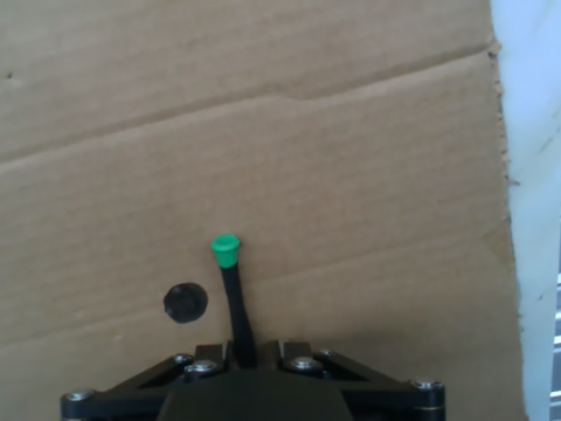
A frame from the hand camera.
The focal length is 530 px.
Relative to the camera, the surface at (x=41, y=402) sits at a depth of 272 millimetres.
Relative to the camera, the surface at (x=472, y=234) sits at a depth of 250 millimetres.
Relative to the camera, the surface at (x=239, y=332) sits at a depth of 257 millimetres.
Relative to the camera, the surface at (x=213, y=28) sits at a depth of 201 millimetres.
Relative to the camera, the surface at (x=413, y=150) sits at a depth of 229 millimetres.
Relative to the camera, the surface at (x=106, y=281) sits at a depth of 244 millimetres.
